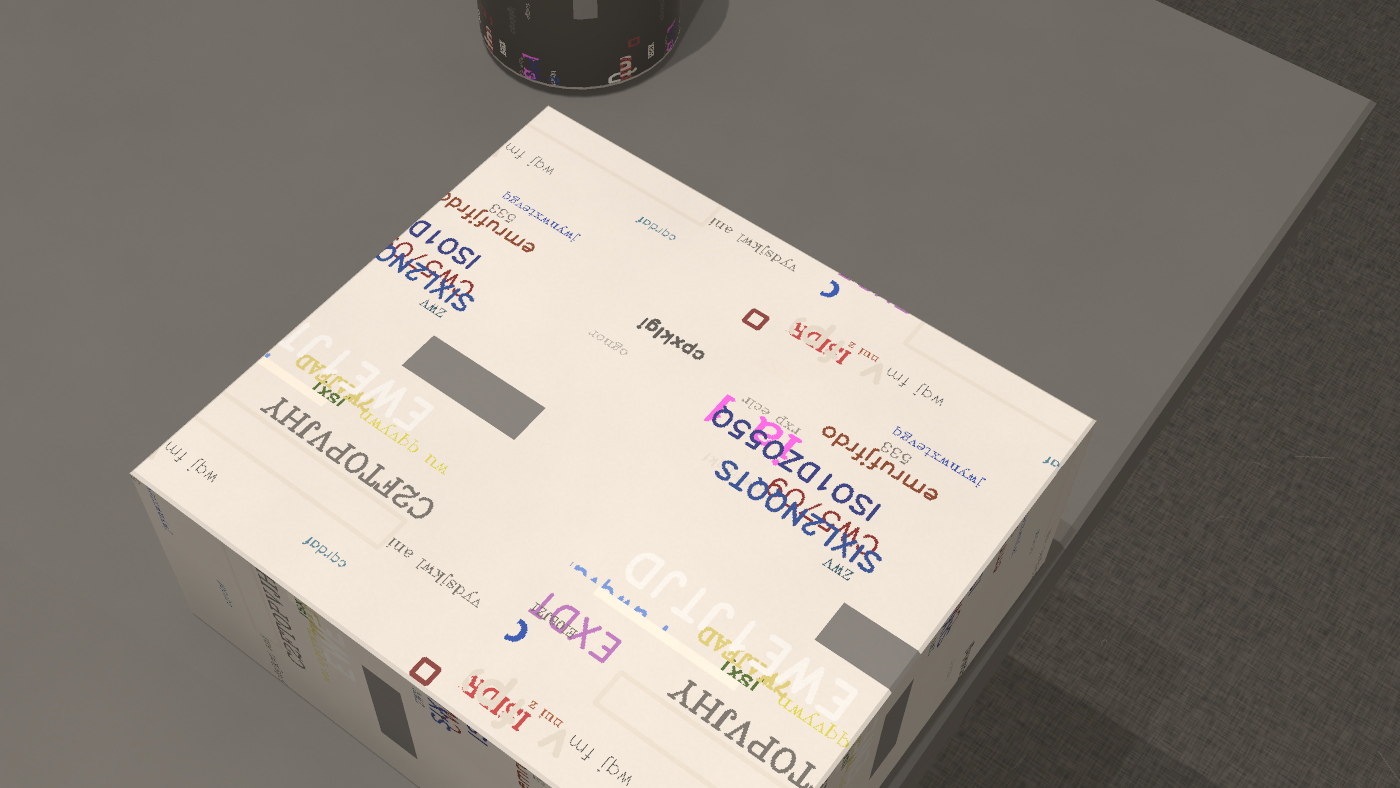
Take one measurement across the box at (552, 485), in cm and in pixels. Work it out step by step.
Physical size ≈ 17.8 cm
Opposite edges: (289, 334), (937, 707)
Size in pixels = √((937 - 289)² + (707 - 334)²) = 748 px
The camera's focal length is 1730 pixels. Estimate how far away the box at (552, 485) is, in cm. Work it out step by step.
Distance from the camera = focal length · physical size / size in pixels = 1730 · 17.8 / 748 = 41.2 cm
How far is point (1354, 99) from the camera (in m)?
0.558
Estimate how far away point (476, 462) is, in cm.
39.0
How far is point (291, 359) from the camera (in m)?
0.405
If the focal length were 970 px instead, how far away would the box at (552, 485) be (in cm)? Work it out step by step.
Distance from the camera = focal length · physical size / size in pixels = 970 · 17.8 / 748 = 23.1 cm
